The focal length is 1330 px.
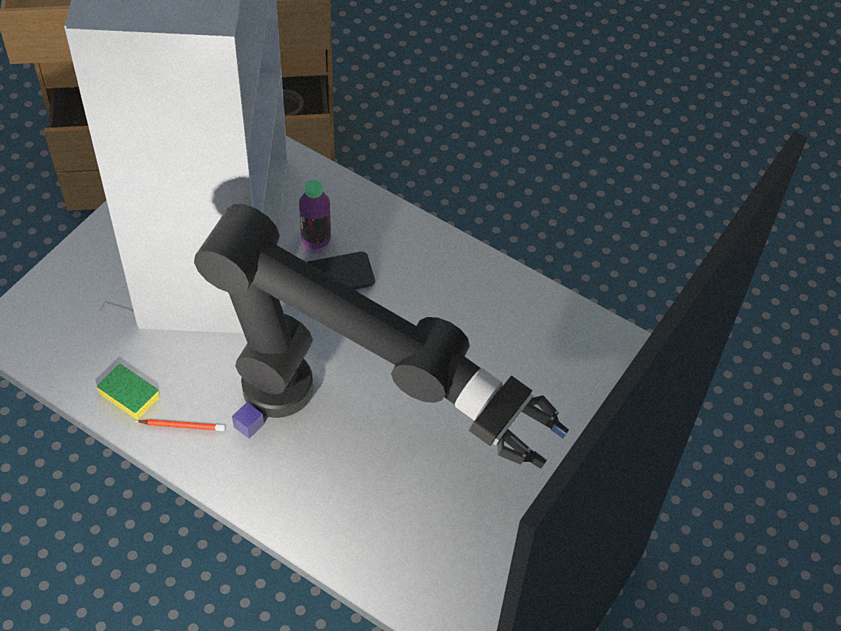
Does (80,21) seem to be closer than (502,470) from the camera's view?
Yes

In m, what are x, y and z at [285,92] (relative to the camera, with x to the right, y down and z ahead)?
(-0.346, -0.572, 3.404)

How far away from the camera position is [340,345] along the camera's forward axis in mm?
2267

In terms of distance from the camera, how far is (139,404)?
2.154 metres

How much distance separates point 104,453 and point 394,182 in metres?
1.048

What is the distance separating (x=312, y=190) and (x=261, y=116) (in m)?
0.152

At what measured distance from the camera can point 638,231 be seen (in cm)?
342.7

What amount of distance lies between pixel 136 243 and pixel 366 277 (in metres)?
0.439

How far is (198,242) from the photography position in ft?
6.801

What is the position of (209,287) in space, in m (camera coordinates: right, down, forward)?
(-0.344, -0.045, 2.170)

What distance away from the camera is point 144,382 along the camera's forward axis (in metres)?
2.179

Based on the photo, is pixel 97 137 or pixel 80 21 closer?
pixel 80 21

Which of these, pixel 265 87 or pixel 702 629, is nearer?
pixel 265 87

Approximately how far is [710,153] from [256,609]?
1.742 m

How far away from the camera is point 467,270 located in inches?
93.28

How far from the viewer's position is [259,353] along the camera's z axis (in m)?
2.071

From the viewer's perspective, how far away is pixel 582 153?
3577mm
